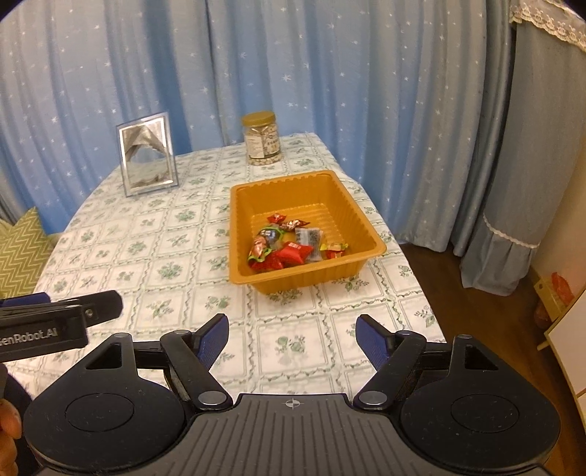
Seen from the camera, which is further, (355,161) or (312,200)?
(355,161)

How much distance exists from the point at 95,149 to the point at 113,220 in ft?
1.732

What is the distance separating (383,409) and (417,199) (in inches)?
57.27

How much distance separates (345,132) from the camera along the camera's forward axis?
40.41 inches

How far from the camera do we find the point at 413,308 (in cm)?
35.5

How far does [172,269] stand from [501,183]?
128.5 cm

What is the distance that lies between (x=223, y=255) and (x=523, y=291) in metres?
1.652

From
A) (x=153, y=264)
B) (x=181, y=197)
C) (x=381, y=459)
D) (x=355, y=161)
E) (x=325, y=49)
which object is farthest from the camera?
(x=355, y=161)

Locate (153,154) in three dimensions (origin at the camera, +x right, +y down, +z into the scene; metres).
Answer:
(-0.376, -0.269, 0.645)

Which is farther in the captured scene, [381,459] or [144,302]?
[144,302]

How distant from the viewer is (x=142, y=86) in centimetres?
74.4

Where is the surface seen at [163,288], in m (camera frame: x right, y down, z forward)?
(-0.217, 0.060, 0.429)

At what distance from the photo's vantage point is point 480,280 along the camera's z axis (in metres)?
1.189

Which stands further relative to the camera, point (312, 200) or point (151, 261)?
point (312, 200)

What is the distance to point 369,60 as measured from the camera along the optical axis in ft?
2.672

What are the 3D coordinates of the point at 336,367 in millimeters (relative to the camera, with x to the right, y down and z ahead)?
(53, 136, 306)

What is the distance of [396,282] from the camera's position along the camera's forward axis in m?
0.393

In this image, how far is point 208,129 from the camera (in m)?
0.869

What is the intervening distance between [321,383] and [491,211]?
1.233 metres

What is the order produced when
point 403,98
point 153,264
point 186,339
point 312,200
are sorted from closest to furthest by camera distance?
1. point 186,339
2. point 153,264
3. point 312,200
4. point 403,98

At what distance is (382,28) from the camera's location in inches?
26.55

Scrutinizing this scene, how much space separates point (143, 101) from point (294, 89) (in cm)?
55.0

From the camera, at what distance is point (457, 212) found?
125.3 cm
